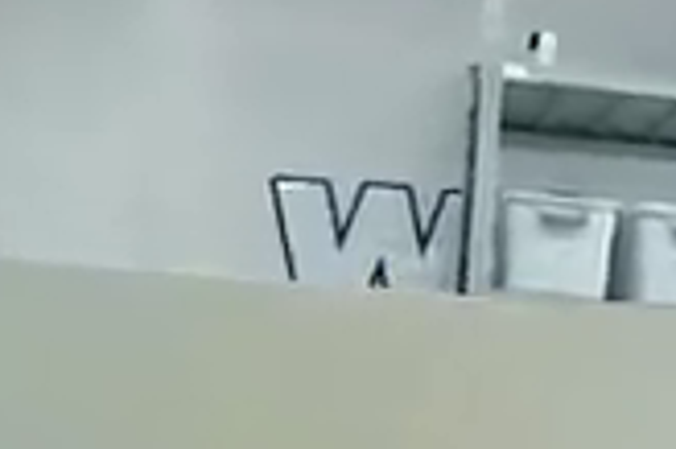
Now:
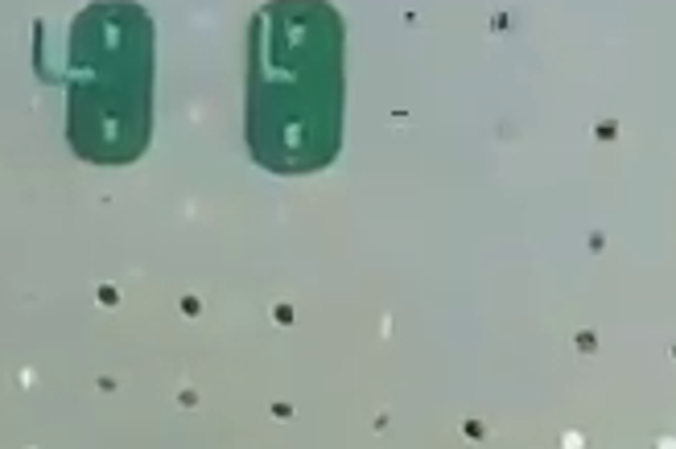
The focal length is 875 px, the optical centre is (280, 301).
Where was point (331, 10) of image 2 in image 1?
out of view
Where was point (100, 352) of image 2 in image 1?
out of view
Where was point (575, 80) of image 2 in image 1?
out of view
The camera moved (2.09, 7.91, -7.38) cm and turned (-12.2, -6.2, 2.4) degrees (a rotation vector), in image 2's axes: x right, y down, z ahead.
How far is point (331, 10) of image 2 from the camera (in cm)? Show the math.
In image 1: out of view, so can't triangulate
Depth ≈ 20.6 cm
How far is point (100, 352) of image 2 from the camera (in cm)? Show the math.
In image 1: out of view, so can't triangulate
Depth ≈ 23.9 cm
